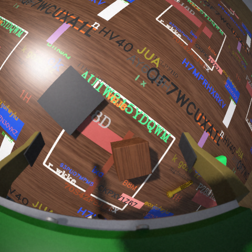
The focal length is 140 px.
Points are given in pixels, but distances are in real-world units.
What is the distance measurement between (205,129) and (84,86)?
20.5 cm

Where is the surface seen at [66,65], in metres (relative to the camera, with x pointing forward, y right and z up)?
(0.165, -0.081, 0.082)

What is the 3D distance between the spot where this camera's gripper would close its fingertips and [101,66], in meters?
0.119

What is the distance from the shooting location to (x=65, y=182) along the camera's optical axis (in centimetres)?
17.3

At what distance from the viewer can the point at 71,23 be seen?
0.160 m

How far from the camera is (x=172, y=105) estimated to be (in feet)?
0.650

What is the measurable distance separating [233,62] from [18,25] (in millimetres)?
443

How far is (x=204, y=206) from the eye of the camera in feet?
0.751

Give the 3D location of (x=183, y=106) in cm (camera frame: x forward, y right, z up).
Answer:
(20.2, 9.0, 3.1)

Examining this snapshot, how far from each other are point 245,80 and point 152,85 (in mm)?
272

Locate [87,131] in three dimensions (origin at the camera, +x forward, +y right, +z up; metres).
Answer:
(0.176, -0.051, -0.007)

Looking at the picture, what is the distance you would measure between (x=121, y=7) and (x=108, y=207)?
0.328 meters

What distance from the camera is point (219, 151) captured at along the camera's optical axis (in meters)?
0.225

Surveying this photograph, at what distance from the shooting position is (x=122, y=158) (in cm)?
14.6

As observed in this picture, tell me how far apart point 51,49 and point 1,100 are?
110 millimetres

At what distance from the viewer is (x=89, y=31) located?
0.549 feet

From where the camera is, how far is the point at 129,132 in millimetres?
187

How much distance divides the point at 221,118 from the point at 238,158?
0.124 m

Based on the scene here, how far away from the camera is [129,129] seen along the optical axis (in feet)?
0.614
